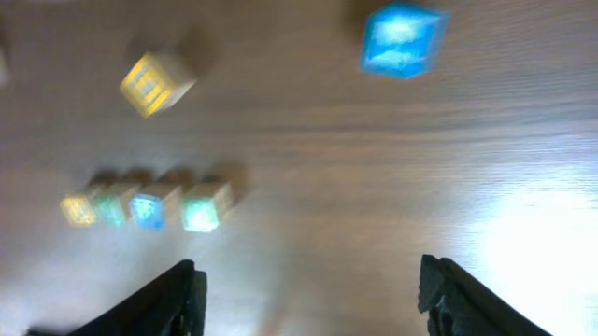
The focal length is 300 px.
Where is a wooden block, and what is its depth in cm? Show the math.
Location: (208, 200)
Edge pixels: (181, 207), (232, 207)
Size in the image = 232 - 181 = 51 px
Actual size ≈ 4.5 cm
Depth = focal length × actual size / size in the image = 300 × 4.5 / 51 = 26.5 cm
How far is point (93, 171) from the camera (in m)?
0.319
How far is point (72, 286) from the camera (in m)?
0.434
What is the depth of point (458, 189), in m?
0.217
